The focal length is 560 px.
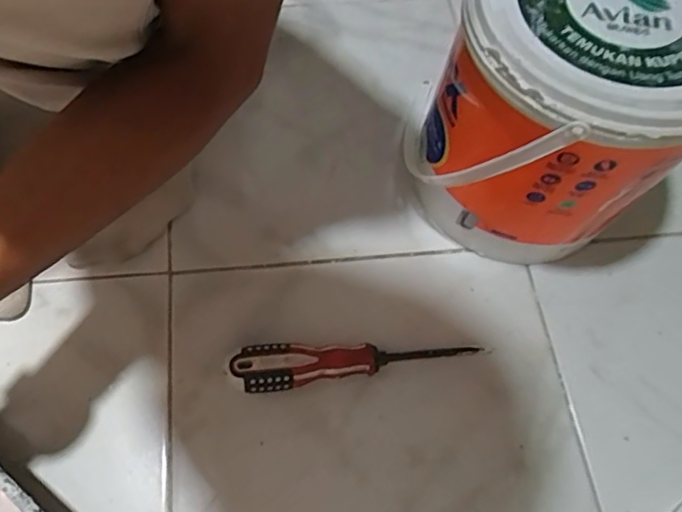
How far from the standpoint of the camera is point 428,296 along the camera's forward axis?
1.558ft

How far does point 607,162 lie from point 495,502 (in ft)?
0.795

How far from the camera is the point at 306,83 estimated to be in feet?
1.792

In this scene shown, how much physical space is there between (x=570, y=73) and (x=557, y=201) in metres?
0.097

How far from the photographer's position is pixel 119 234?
0.464 metres

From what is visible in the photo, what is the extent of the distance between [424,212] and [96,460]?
1.094 ft

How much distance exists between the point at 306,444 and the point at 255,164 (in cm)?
24.8

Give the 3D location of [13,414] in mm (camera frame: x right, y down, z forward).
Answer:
(-249, 120, 400)

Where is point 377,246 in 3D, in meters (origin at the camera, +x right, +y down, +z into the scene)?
(0.029, -0.008, 0.492)

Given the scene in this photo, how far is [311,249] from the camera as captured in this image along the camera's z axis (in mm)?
482

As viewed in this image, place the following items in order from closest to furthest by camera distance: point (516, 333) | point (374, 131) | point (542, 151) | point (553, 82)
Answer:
point (553, 82) < point (542, 151) < point (516, 333) < point (374, 131)

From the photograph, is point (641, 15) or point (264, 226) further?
point (264, 226)

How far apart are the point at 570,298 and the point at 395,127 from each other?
210 millimetres

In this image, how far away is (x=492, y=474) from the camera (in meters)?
0.420

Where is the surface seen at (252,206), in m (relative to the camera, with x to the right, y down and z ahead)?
(-0.080, -0.045, 0.493)

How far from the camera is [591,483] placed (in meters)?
0.428

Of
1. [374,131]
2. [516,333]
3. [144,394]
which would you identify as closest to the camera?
[144,394]

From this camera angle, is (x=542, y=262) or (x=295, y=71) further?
(x=295, y=71)

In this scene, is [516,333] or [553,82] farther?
[516,333]

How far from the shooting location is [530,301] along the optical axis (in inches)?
18.95

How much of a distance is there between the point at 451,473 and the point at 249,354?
16.8 cm

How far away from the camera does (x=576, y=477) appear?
16.91 inches

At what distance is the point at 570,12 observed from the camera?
34.7 centimetres
